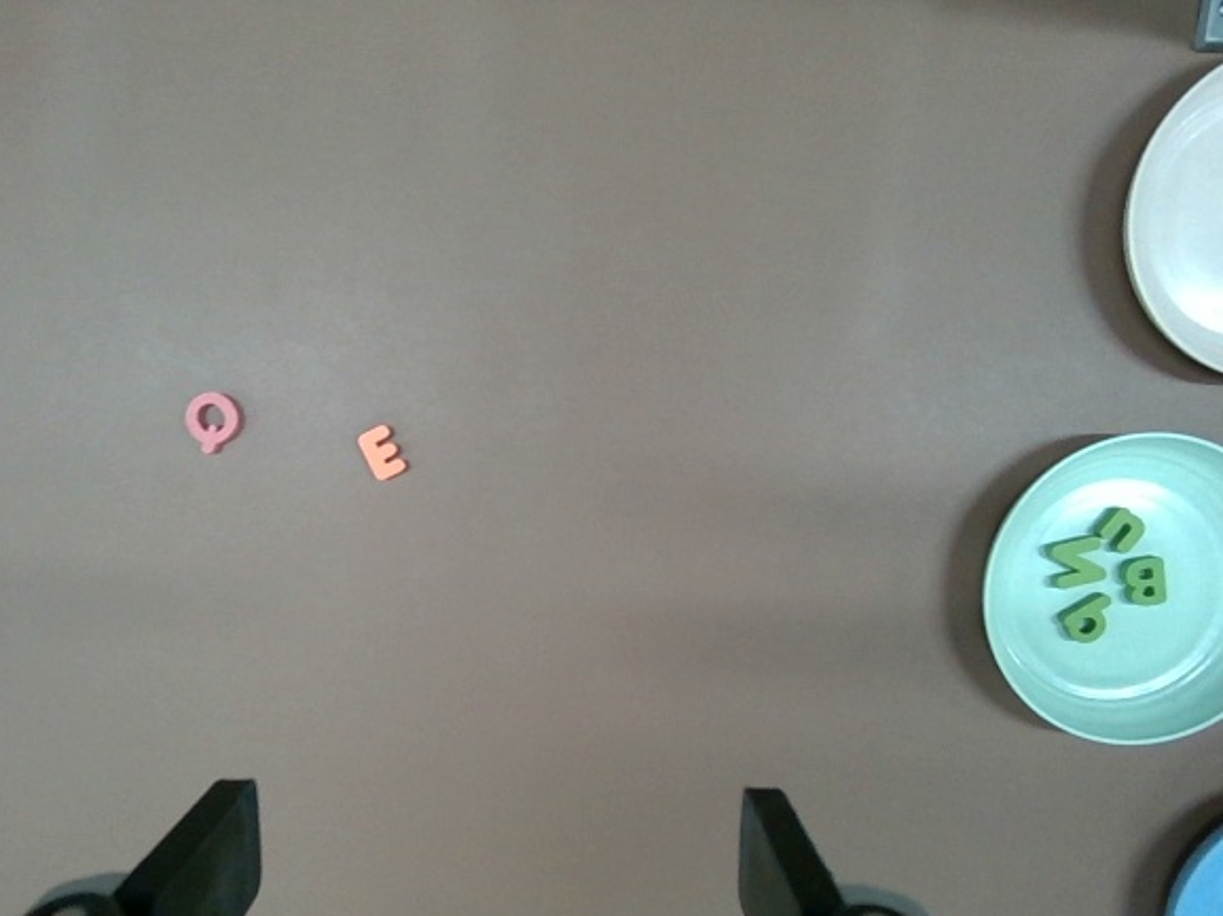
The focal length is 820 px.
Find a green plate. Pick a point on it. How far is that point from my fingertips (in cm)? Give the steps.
Where the fingertips would meet: at (501, 826), depth: about 16.4 cm
Green plate: at (1103, 601), depth: about 52.3 cm
Ahead = object depth - fingertip depth = 52.3 - 16.4 = 35.9 cm
Right of the fingertips: about 36.4 cm
Down from the fingertips: about -0.7 cm
Straight-line distance = sqrt(ahead^2 + right^2 + down^2) = sqrt(35.9^2 + 36.4^2 + (-0.7)^2) = 51.1 cm
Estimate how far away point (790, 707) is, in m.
0.544
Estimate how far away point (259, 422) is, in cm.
52.8
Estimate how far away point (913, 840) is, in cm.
55.2
